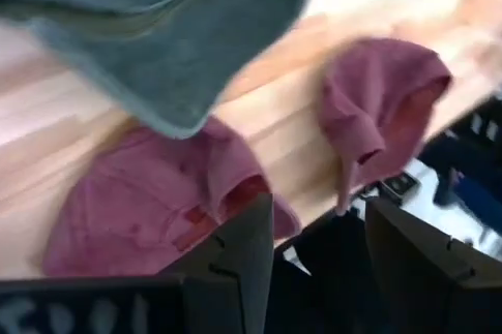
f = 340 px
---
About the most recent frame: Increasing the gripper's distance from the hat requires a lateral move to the left.
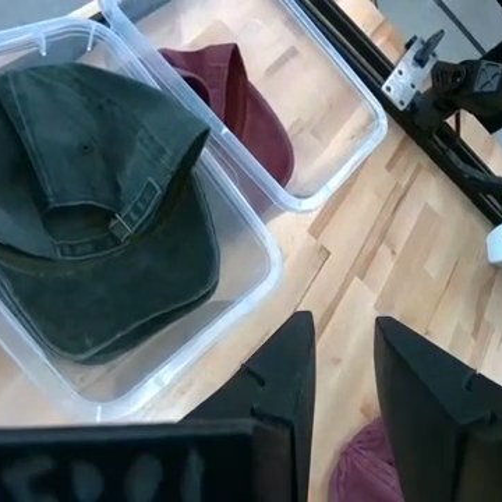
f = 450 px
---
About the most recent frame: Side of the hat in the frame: left.
